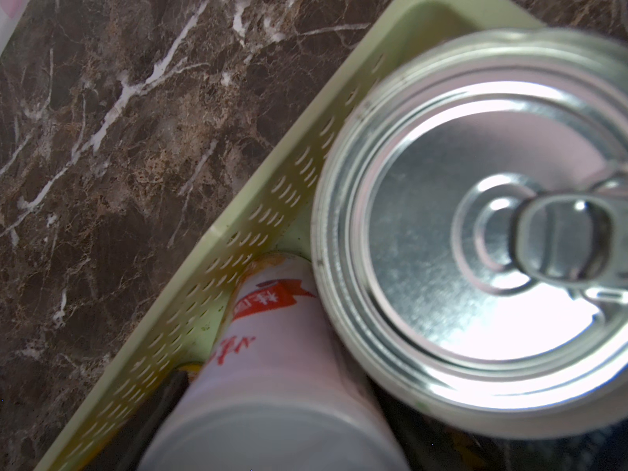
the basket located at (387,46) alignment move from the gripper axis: 39 millimetres to the right, 101 millimetres up
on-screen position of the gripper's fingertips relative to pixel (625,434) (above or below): above
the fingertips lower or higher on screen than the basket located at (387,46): lower
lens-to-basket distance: 92 millimetres
